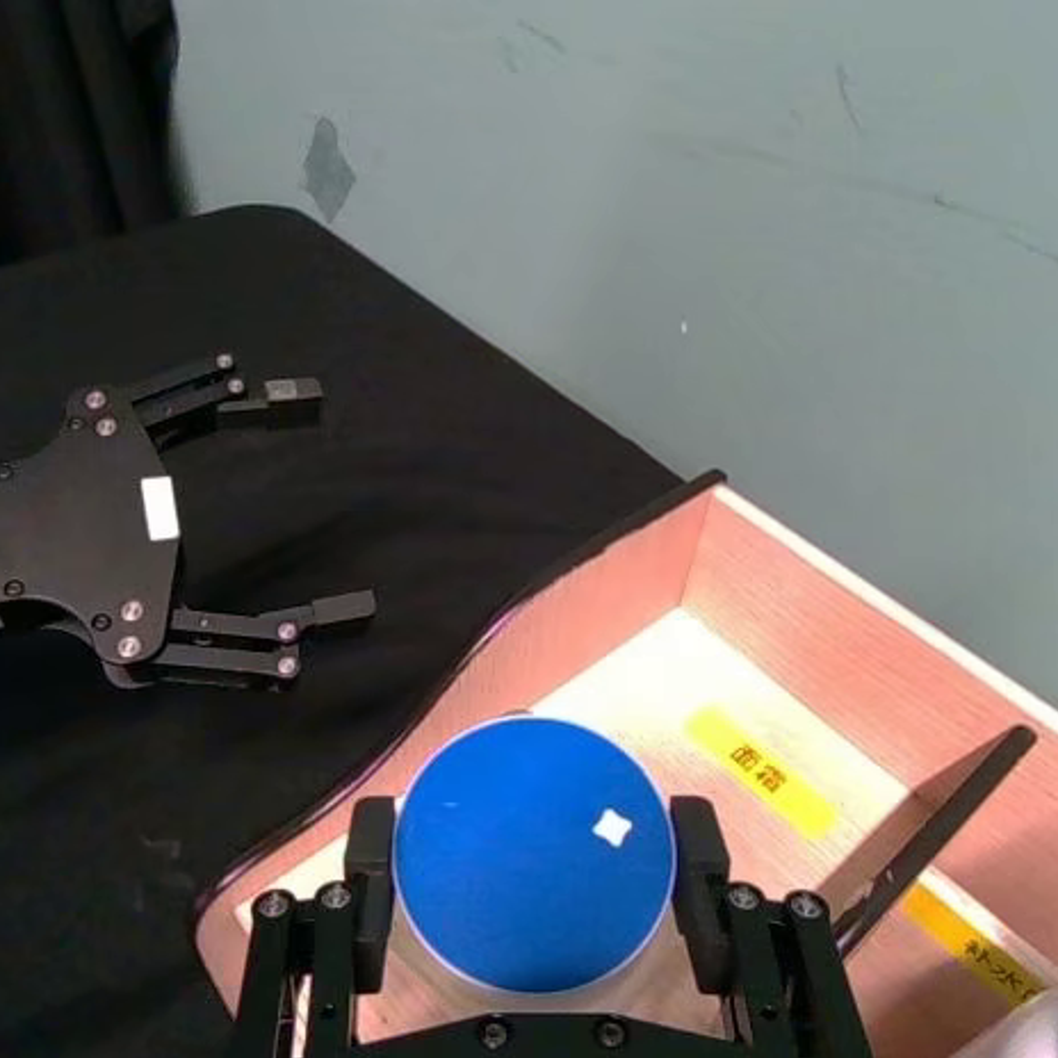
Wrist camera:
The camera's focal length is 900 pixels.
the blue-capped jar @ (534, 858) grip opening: 46 mm.
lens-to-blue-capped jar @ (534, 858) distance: 147 mm.
